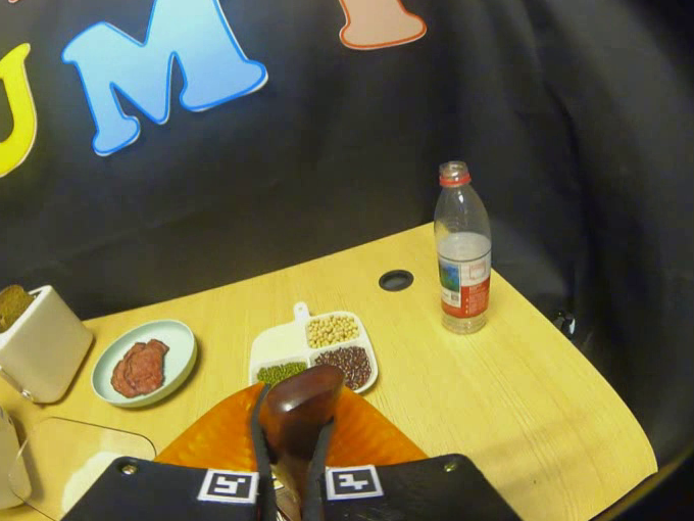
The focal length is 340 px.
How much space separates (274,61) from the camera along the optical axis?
1.292 feet

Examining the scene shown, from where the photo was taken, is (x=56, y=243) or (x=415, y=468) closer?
(x=415, y=468)

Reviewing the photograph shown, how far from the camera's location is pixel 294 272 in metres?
0.583

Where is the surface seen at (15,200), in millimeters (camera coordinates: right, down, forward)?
(-671, -131, 396)

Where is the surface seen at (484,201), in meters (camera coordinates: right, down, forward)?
(0.273, -0.124, 0.592)

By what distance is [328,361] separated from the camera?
38.5 centimetres

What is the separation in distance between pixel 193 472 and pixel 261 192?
49.4cm

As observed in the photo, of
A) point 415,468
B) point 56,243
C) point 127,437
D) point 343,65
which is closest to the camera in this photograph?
point 415,468

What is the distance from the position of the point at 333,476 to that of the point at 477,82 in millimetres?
606

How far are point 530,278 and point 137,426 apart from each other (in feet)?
2.554

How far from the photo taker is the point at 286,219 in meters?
0.540

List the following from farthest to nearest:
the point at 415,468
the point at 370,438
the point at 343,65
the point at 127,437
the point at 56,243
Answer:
1. the point at 56,243
2. the point at 343,65
3. the point at 127,437
4. the point at 370,438
5. the point at 415,468

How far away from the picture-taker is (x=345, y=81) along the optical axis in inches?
17.04

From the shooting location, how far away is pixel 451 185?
28.3 cm

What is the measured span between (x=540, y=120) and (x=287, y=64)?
0.431m

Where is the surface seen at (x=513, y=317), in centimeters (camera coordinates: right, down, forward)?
(21.8, 8.3, 37.7)

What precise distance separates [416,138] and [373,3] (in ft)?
0.895

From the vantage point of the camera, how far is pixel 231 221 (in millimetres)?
524

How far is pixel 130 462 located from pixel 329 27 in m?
0.566

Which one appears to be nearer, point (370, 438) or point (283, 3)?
point (370, 438)

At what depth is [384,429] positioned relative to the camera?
0.329ft

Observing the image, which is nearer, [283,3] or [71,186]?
[283,3]

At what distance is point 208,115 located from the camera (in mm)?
419
